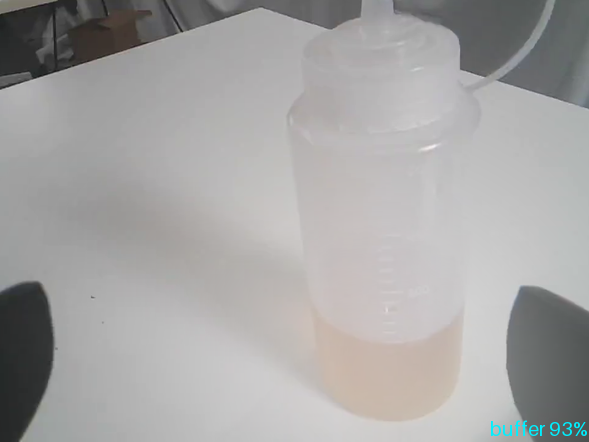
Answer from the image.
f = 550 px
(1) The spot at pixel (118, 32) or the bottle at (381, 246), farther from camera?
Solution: The more distant is the spot at pixel (118, 32).
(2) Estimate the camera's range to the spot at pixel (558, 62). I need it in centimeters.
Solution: 105.2cm.
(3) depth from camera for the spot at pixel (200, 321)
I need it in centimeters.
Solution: That's 32.5cm.
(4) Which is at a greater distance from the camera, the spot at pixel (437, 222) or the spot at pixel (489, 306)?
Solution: The spot at pixel (489, 306), by depth.
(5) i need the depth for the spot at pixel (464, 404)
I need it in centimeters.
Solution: Its depth is about 27.3cm.
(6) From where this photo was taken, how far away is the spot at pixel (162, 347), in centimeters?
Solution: 31.0cm from the camera.
